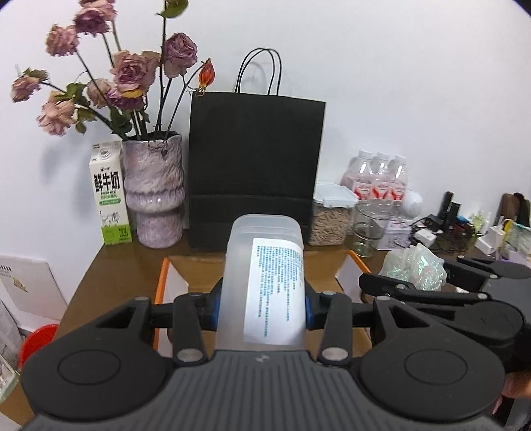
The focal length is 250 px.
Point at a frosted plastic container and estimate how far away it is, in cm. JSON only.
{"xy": [238, 315], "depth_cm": 10.2}
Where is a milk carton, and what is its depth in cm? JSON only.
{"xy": [106, 171], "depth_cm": 43.5}
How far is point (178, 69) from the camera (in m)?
0.31
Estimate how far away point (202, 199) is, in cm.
48.2
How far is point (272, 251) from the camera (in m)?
0.12
